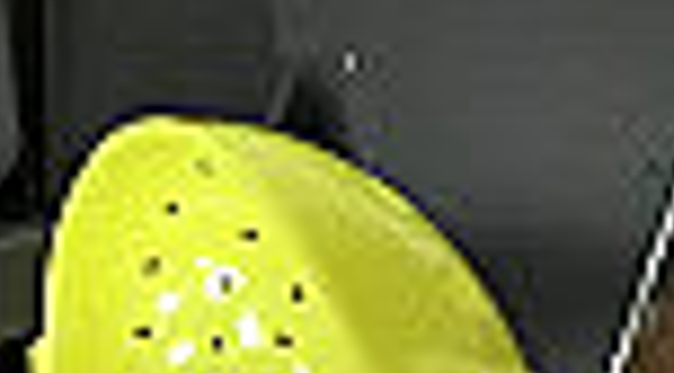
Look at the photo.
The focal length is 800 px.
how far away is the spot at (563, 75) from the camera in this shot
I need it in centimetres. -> 40.5
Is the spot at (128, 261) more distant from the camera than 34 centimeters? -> No.
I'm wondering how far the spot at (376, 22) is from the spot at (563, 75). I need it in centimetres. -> 10.7
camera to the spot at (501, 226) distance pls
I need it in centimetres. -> 40.7
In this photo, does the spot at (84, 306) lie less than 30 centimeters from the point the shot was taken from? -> Yes.
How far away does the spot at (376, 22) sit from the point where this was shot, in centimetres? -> 44.6
